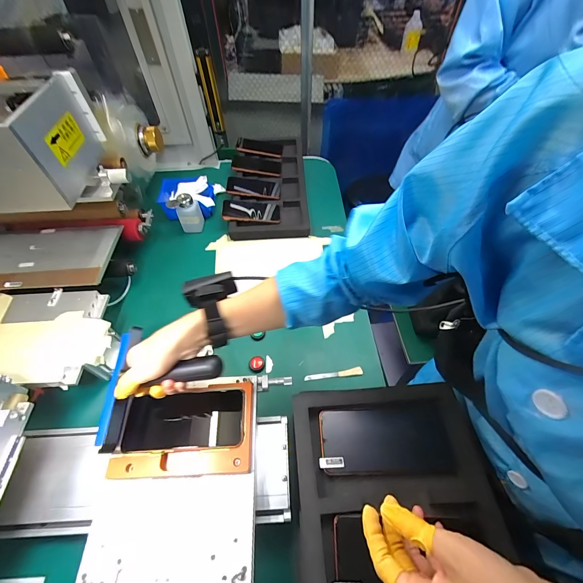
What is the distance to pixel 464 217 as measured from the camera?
199 mm

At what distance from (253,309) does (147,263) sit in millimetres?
474

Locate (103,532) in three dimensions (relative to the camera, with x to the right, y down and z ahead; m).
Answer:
(-0.229, 0.293, 0.357)

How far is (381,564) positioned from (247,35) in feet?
5.186

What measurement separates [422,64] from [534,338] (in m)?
1.324

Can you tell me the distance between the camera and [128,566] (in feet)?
1.100

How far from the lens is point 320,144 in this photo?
48.85 inches

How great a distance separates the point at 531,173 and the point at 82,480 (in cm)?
58.5

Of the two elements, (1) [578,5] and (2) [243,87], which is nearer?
(1) [578,5]

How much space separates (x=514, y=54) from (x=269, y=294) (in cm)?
63.0

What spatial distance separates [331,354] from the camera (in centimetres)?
59.4

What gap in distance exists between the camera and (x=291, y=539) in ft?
1.487

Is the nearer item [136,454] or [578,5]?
[136,454]

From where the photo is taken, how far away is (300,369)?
0.585 meters

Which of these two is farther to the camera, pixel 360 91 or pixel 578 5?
pixel 360 91

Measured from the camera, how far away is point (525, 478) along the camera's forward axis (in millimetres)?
327

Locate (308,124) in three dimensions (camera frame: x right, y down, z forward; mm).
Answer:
(69, -663, 1165)

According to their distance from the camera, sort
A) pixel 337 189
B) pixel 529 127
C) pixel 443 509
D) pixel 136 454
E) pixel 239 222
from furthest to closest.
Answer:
pixel 337 189, pixel 239 222, pixel 136 454, pixel 443 509, pixel 529 127

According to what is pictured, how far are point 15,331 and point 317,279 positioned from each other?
53.3 centimetres

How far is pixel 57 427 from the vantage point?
0.484 metres

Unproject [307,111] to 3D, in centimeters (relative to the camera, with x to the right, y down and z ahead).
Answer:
(6.3, -69.2, 112.7)

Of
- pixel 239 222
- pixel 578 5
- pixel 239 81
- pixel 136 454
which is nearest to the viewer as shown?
pixel 136 454

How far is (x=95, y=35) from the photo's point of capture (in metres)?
0.891
